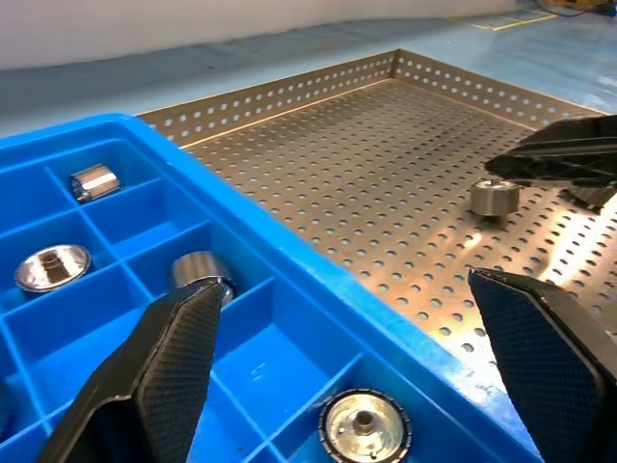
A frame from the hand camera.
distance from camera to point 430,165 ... 35.9 centimetres.
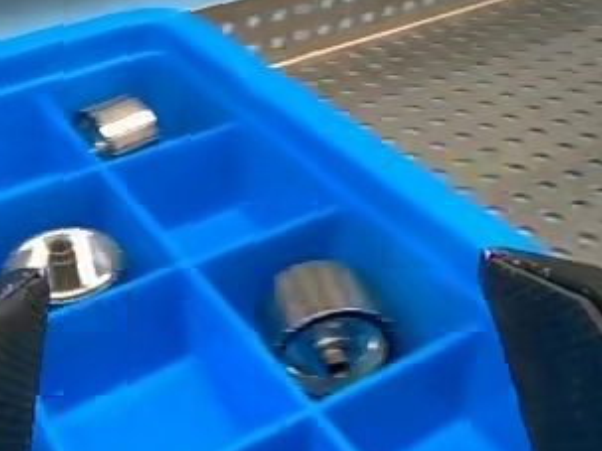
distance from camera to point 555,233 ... 29.0 centimetres.
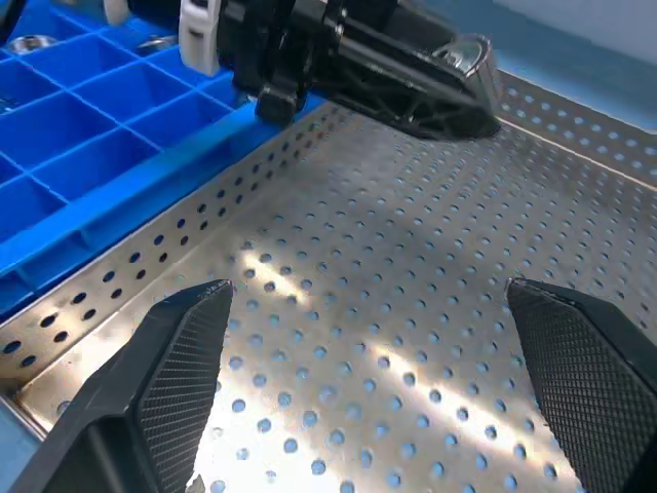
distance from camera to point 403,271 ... 27.0 centimetres.
